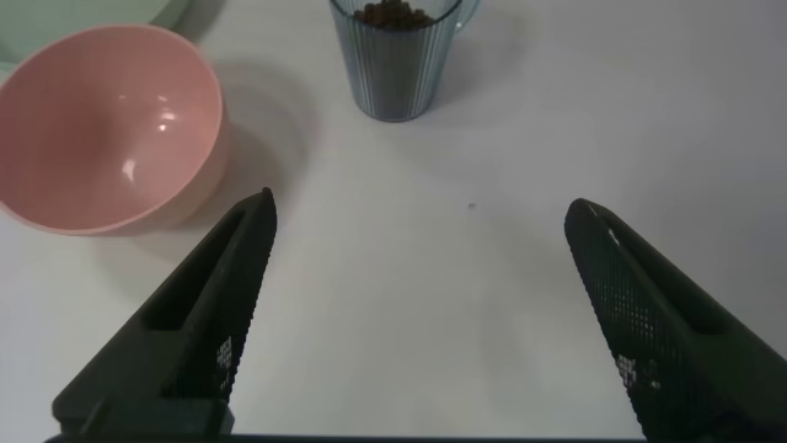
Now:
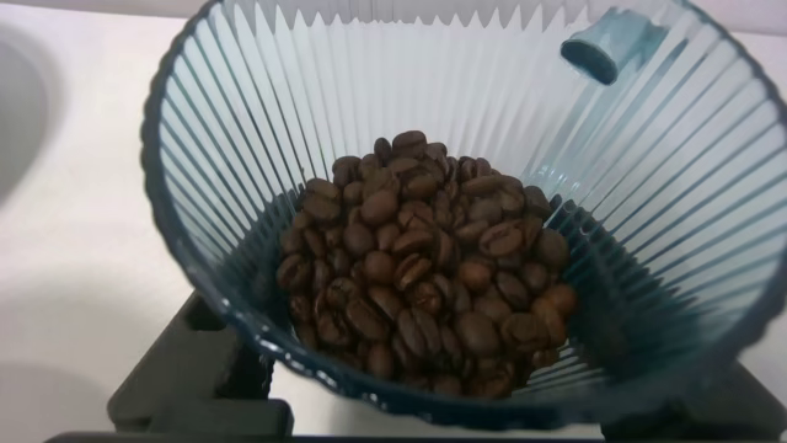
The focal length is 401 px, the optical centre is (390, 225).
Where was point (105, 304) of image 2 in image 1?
[262, 71]
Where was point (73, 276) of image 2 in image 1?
[247, 58]
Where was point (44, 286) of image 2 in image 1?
[236, 61]
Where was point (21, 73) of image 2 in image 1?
out of view
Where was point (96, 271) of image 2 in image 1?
[257, 57]
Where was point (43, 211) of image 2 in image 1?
[229, 28]
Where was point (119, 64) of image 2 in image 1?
out of view
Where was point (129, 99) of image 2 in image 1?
out of view
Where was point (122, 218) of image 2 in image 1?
[265, 35]
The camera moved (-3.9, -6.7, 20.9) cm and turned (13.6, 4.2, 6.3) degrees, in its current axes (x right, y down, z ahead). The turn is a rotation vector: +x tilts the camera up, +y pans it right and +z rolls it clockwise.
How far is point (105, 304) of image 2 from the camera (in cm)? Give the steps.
Match in image 1: (262, 71)
Lens distortion: small
Without the rotation = (262, 71) rotated by (-13.6, -4.2, -6.3) degrees = (226, 186)
Parallax in x = 226 - 105 = 121 px
Pixels from centre = 226 - 390 = -164 px
Depth = (focal length · move right - pixels from centre · move ahead) / parallax = (401 · (-3.9) - (-164) · 20.9) / 121 = (-1563.9 - (-3427.6)) / 121 = 1863.7 / 121 = 15.4 cm
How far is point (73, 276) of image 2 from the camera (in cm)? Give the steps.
Match in image 1: (247, 58)
Lens distortion: small
Without the rotation = (247, 58) rotated by (-13.6, -4.2, -6.3) degrees = (211, 175)
Parallax in x = 211 - 73 = 138 px
Pixels from centre = 211 - 390 = -179 px
Depth = (focal length · move right - pixels from centre · move ahead) / parallax = (401 · (-3.9) - (-179) · 20.9) / 138 = (-1563.9 - (-3741.1)) / 138 = 2177.2 / 138 = 15.8 cm
